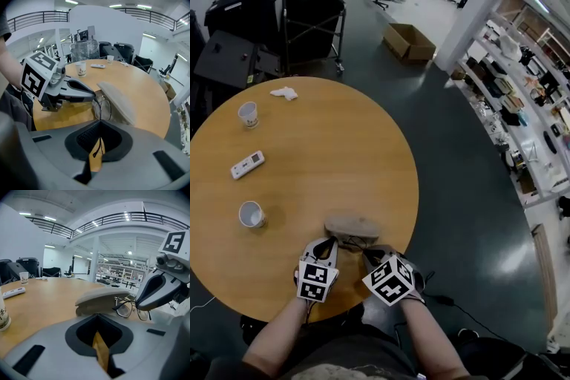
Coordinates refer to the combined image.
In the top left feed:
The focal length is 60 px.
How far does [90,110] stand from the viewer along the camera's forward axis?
203 millimetres

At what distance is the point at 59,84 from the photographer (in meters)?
0.12

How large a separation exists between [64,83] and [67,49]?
4880 millimetres

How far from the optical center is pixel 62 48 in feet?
9.61

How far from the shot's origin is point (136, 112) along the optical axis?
17.7 centimetres

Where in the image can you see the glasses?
(105,108)

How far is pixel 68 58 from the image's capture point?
3466 millimetres

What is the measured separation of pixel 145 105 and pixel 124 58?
1.10 metres

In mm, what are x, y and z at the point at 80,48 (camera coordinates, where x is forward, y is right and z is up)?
(1007, -336, 1012)

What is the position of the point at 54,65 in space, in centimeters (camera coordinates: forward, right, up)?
(10.7, -9.6, 6.7)

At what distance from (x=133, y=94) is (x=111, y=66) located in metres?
0.39

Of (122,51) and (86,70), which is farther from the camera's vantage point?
(122,51)

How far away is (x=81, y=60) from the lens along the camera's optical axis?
1.22 meters

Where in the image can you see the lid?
(118,101)

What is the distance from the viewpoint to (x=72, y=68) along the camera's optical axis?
0.49 m

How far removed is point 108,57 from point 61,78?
56.0 cm

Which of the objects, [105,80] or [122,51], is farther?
[122,51]

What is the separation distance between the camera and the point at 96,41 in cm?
99.7

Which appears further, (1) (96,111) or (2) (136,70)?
(2) (136,70)
